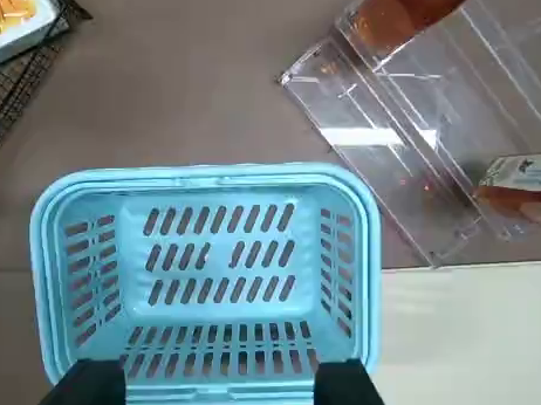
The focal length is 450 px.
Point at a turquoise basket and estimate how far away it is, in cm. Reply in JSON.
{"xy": [220, 281], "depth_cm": 60.0}
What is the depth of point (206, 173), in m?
0.41
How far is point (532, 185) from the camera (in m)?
0.41
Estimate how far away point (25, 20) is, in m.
0.51
